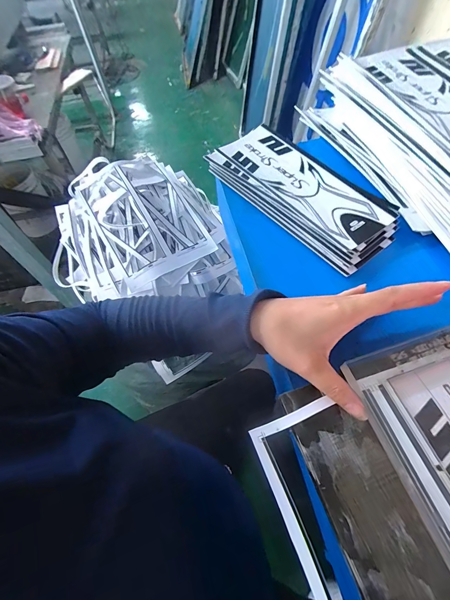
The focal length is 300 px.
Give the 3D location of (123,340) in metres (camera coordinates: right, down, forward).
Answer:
(-0.122, 0.049, 0.357)

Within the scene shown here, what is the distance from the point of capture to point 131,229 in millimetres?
713

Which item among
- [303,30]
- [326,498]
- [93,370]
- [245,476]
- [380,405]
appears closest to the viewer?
[326,498]

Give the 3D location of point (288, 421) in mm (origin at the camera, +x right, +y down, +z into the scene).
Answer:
(54, 105, 255)

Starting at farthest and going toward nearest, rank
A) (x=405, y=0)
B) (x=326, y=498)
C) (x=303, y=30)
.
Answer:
(x=303, y=30) → (x=405, y=0) → (x=326, y=498)

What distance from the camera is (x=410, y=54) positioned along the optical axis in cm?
44.1

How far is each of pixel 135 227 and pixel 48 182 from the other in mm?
1781

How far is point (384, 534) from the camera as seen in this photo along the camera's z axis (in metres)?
0.213

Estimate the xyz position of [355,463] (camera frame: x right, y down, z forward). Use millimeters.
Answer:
(104, 131, 237)

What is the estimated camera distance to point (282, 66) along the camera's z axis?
1.695 meters

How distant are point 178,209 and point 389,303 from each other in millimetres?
615

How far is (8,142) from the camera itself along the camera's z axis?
1247 millimetres

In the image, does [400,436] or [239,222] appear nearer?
[400,436]

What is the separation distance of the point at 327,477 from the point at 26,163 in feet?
7.783

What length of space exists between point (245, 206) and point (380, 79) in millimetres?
250

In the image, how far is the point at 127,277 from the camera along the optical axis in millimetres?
670

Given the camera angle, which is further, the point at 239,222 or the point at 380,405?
the point at 239,222

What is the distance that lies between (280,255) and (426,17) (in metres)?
1.295

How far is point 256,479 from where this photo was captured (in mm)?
529

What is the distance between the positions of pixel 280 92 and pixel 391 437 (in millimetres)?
2092

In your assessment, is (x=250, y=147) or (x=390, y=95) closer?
(x=390, y=95)

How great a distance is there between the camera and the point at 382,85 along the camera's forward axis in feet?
1.324

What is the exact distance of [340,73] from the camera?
434mm
